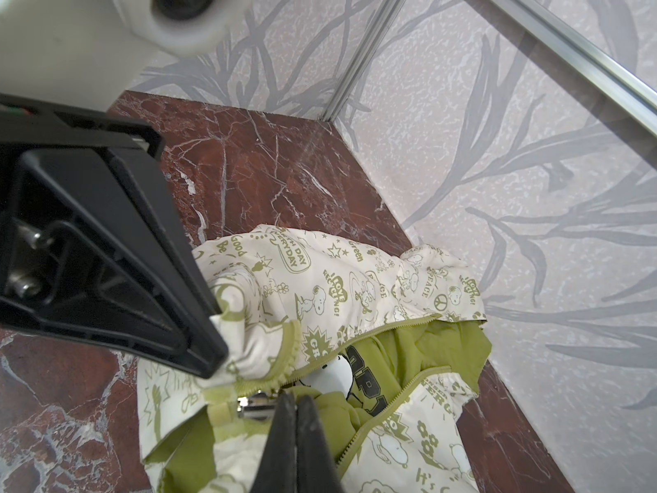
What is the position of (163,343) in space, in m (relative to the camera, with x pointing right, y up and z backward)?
(-0.059, -0.032, -0.092)

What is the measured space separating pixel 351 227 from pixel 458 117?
313mm

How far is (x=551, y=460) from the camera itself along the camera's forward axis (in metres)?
0.547

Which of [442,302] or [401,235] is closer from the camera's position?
[442,302]

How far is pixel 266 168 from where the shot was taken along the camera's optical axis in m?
0.556

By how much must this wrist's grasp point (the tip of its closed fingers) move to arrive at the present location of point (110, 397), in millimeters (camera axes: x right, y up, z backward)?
(-200, -88, -151)

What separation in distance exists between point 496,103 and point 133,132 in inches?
25.56

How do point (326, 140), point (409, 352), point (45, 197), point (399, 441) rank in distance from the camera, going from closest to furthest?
point (45, 197) < point (399, 441) < point (409, 352) < point (326, 140)

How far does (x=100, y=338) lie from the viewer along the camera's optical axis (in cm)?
9.1

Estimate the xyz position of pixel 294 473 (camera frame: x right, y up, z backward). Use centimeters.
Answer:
(-0.8, -4.9, -6.3)

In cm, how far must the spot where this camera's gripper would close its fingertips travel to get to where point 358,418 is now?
26.0

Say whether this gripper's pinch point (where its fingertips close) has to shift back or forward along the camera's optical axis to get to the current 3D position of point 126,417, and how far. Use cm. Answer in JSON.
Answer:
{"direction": "forward", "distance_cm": 15.1}

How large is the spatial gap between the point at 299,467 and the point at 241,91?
0.751 metres

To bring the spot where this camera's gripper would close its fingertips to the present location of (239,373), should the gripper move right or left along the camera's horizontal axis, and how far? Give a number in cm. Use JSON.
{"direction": "left", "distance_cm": 1.9}

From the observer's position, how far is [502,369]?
62.8cm

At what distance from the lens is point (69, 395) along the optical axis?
0.228 metres

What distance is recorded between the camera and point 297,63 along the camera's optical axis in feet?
2.243

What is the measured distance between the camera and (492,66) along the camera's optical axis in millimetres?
577

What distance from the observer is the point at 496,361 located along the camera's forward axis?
0.635 metres

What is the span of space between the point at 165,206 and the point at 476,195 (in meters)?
0.648

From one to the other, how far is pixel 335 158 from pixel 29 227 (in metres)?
0.688

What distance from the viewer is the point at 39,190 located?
0.068 meters

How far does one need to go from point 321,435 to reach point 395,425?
34.1cm

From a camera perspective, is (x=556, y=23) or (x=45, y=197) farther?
(x=556, y=23)

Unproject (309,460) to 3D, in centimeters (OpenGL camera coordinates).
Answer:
(-0.5, -4.7, -6.5)

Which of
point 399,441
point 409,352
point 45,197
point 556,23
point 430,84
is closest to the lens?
point 45,197

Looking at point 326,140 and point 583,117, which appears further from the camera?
point 326,140
